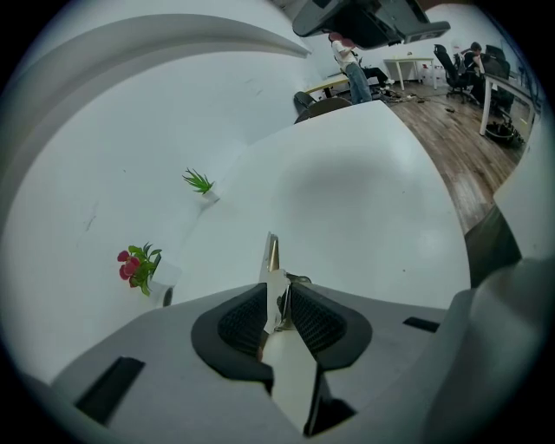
Relative to the camera, is the point at (x=229, y=121) farther off than the point at (x=317, y=142)? Answer yes or no. Answer: Yes
depth of the point at (x=166, y=231)
(Unit: millimetres) Answer: 351 mm
What distance is the point at (x=305, y=173) from the camera at? (Unit: millimetres) Answer: 259 mm
Estimate the real-world distance between the point at (x=284, y=191) and the point at (x=305, y=173). (Unit: millimetres) Answer: 59 mm
Along the viewing direction, how far away is the point at (x=354, y=121)? (Unit: millimetres) Answer: 281 mm
